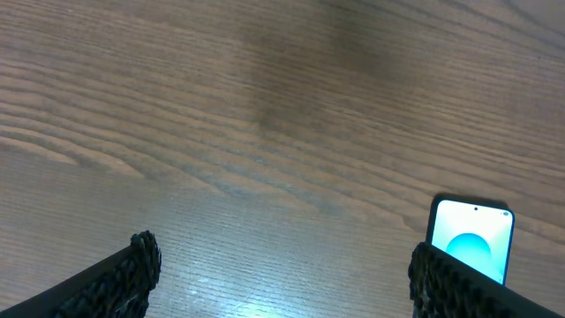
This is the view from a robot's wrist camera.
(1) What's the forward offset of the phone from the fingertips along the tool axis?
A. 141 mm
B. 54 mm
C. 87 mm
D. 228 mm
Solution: A
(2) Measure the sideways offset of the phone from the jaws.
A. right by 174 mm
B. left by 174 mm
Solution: A
